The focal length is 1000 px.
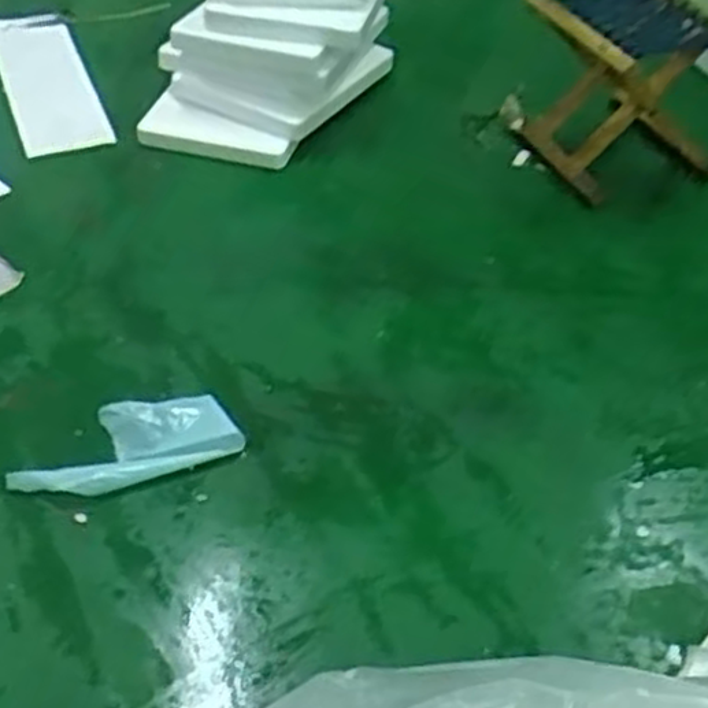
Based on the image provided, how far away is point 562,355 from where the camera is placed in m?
1.318

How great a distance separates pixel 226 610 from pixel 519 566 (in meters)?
0.315

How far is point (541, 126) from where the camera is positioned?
1.691m

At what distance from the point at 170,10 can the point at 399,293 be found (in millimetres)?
831

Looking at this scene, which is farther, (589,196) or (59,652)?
(589,196)

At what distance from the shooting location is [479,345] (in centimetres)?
136.1

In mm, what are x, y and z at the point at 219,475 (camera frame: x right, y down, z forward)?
(-157, 142, 1165)

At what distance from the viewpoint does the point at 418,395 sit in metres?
1.293

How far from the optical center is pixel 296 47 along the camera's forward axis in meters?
1.528

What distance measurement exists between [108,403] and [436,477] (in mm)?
410

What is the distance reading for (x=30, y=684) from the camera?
965 millimetres

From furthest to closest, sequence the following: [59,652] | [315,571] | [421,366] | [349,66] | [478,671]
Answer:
[349,66] > [421,366] > [315,571] > [59,652] > [478,671]

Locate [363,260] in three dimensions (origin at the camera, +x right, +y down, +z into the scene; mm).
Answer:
(14, -136, 1455)

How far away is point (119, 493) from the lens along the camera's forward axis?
1.129 meters

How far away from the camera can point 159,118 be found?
5.485ft

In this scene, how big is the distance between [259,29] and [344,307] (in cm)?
45.7

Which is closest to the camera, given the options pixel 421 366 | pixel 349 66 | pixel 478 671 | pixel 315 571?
pixel 478 671

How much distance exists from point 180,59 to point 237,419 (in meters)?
0.675

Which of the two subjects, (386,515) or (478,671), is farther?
(386,515)

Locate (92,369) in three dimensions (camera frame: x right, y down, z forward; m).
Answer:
(-0.334, 0.019, 1.272)

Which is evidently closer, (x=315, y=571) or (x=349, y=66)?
(x=315, y=571)

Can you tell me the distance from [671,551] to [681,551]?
0.010 meters

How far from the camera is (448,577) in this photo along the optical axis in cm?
106.4
